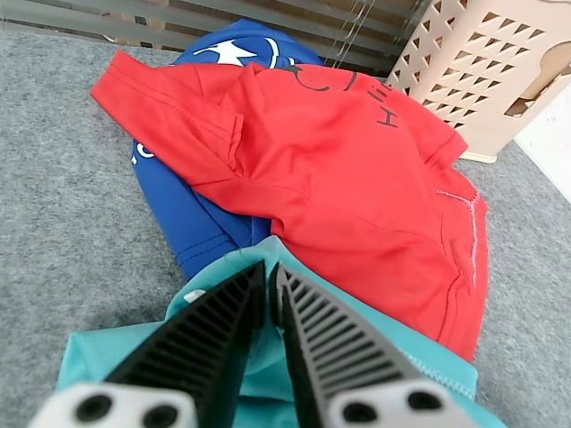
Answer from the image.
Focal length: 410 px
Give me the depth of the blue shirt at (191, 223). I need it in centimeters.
roughly 22.3 centimeters
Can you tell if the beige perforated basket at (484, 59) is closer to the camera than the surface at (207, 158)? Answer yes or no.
no
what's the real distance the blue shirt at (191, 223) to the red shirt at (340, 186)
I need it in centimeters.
roughly 9.6 centimeters
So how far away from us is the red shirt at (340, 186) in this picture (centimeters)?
roughly 25.9 centimeters
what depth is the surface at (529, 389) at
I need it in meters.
roughly 0.273 meters
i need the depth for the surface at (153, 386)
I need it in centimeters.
roughly 8.0 centimeters
